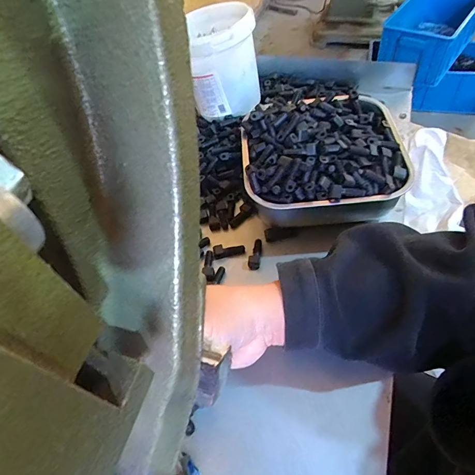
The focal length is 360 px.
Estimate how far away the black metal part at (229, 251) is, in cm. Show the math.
Endpoints: (213, 253), (245, 247)
Real span: about 3.7 cm
Apparent span = sqrt((245 - 213)^2 + (253 - 247)^2) = 33 px
Depth = focal length * real span / apparent span = 360 * 3.7 / 33 = 40.4 cm
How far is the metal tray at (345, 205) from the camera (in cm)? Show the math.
Endpoints: (242, 167), (413, 168)
Real span: about 20.3 cm
Apparent span = sqrt((413 - 242)^2 + (168 - 167)^2) = 171 px
Depth = focal length * real span / apparent span = 360 * 20.3 / 171 = 42.7 cm
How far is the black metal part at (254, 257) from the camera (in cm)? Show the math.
Endpoints: (258, 238), (252, 270)
Real span: about 3.6 cm
Apparent span = sqrt((258 - 252)^2 + (270 - 238)^2) = 33 px
Depth = focal length * real span / apparent span = 360 * 3.6 / 33 = 39.3 cm
